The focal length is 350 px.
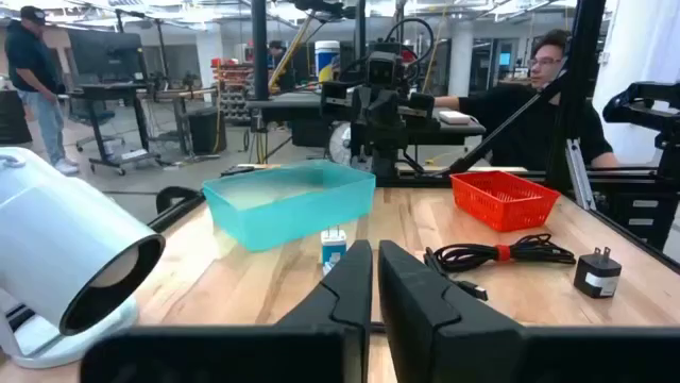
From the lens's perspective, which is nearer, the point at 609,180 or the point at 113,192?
the point at 609,180

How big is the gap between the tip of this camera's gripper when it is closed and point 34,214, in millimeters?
322

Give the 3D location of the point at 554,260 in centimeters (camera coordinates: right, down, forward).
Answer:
(28.2, 8.7, 45.6)

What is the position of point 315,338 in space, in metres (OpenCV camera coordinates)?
(-0.003, 0.015, 0.035)

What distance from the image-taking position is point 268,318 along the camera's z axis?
0.375m

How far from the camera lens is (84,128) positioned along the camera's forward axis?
352.3 centimetres

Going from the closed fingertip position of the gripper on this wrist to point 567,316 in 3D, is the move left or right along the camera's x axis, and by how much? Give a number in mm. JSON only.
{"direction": "right", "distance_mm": 231}

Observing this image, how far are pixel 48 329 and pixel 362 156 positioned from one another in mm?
634

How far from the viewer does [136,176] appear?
325.8cm

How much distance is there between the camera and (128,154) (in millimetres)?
3450

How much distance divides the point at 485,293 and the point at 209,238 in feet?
1.356

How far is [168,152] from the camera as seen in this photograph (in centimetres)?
368.8

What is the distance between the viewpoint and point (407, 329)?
7.3cm

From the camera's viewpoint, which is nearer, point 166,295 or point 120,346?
point 120,346

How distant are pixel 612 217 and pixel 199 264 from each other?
815mm

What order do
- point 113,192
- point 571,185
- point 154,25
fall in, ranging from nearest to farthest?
1. point 571,185
2. point 113,192
3. point 154,25

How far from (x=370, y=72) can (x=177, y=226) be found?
426mm

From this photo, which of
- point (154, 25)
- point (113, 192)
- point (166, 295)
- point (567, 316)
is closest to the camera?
point (567, 316)

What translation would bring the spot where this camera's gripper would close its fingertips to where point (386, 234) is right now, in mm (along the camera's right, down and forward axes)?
(59, 44, 443)

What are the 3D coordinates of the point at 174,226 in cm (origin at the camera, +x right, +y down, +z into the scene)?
(-29.6, 5.5, 60.4)

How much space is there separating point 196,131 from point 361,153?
3196 millimetres

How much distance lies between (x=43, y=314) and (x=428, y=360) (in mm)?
345

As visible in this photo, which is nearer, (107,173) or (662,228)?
(662,228)

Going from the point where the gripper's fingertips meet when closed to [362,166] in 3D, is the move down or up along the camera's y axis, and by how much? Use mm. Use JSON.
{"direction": "up", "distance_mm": 86}

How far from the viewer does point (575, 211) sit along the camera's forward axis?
0.614m

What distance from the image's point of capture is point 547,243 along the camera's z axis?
1.572ft

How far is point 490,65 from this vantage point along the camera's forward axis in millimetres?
3970
